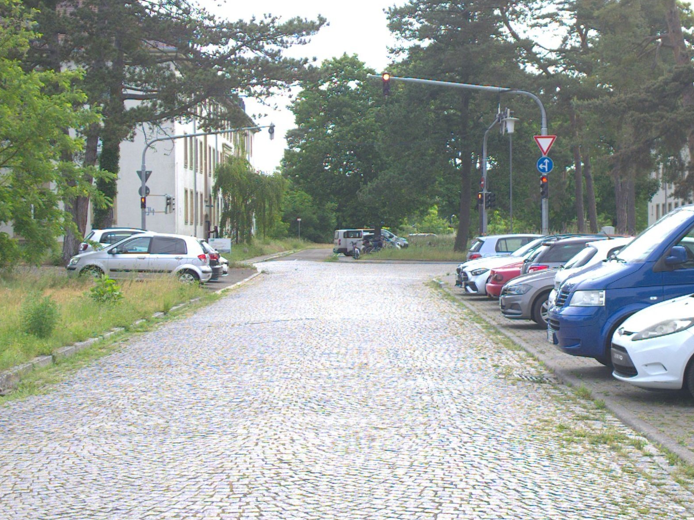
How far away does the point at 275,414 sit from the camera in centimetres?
1292

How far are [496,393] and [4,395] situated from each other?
5.06 meters

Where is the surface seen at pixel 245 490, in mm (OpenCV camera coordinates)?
(-606, 1365, 9059)

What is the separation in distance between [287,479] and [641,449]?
11.3 feet

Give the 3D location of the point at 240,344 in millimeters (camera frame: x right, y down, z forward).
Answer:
(-1446, 1149, 20686)

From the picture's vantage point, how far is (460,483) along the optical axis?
30.8 ft

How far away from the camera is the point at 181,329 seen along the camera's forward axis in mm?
24958

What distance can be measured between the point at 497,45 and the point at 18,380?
63397 mm

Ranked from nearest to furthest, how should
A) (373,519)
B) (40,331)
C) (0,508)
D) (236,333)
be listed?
(373,519)
(0,508)
(40,331)
(236,333)

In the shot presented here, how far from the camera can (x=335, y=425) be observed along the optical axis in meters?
12.5

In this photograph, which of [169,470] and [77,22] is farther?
[77,22]

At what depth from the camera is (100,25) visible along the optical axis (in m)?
56.6

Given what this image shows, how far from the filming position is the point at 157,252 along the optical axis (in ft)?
129

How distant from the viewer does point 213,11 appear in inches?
2396

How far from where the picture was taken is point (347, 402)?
13848mm

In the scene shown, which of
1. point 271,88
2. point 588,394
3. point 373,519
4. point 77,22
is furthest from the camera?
point 271,88

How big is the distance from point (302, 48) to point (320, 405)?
47.9 metres

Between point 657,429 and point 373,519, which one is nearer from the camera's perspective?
point 373,519

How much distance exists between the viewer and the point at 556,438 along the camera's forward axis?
469 inches

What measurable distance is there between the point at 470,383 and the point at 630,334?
2.03 metres

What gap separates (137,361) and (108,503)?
33.3 feet

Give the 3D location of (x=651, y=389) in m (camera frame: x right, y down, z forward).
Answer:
(2.84, 1.20, 14.14)

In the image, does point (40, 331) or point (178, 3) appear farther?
point (178, 3)
